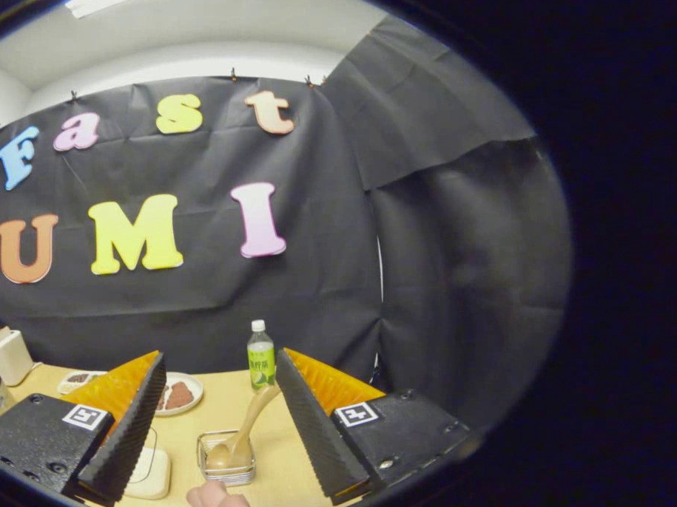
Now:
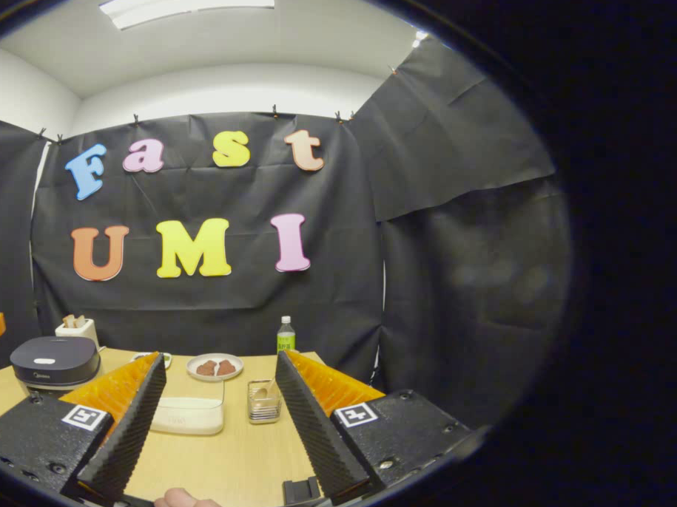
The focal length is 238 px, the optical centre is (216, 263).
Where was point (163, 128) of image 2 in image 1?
[102, 100]
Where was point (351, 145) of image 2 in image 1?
[326, 107]
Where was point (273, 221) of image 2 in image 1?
[234, 193]
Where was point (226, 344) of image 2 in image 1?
[186, 356]
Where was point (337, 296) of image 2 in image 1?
[324, 286]
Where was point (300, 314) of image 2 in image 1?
[279, 311]
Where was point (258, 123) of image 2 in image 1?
[213, 86]
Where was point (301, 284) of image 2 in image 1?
[276, 272]
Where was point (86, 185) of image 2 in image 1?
[16, 173]
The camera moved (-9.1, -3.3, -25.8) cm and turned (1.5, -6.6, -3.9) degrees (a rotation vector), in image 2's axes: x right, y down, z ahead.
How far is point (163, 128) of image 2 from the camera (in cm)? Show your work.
In image 1: (102, 100)
Lens distortion: too large to triangulate
Depth ~ 109.5 cm
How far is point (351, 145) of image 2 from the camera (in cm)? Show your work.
In image 1: (326, 107)
Lens distortion: too large to triangulate
Depth ~ 101.5 cm
